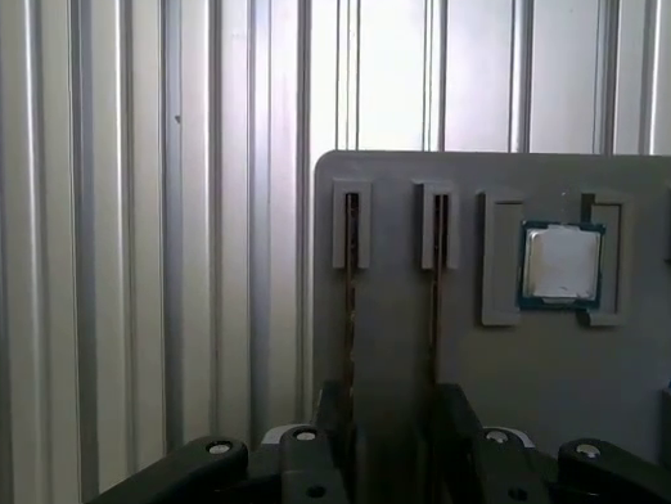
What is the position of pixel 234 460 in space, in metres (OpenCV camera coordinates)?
(-0.020, 0.042, 0.103)

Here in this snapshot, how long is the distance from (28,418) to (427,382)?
18.7 cm

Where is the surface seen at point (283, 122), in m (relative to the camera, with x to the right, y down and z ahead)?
(-0.023, -0.058, 0.229)

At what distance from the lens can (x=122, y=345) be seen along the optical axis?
9.41 inches

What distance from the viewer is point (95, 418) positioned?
24.3 centimetres

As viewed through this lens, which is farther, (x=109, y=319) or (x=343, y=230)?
(x=109, y=319)

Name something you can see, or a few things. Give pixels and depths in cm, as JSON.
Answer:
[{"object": "CPU", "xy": [562, 264], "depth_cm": 21.1}]

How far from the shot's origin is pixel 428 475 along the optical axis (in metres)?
0.23

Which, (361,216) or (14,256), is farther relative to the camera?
(14,256)

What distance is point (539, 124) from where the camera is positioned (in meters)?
0.23

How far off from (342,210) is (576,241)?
0.10 m

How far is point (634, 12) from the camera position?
0.724ft

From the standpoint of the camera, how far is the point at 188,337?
0.781ft

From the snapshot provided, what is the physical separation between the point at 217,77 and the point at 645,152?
19.8 cm

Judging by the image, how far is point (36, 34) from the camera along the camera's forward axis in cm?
22.8

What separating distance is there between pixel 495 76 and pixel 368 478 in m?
0.19

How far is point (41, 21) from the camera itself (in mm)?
228
